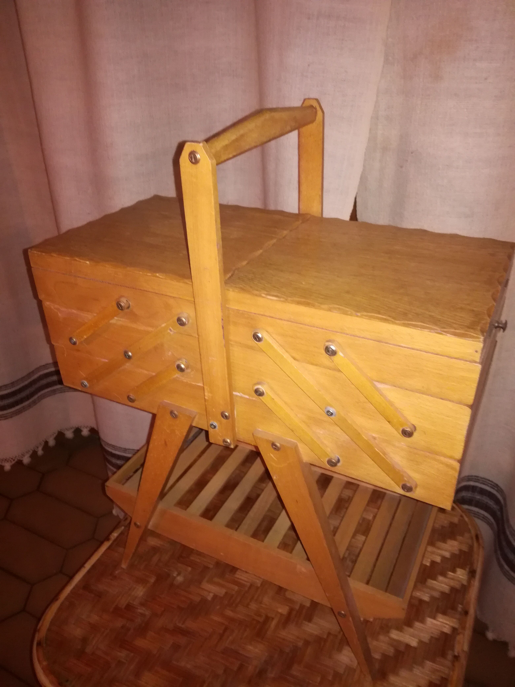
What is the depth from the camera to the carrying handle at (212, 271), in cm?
54.6
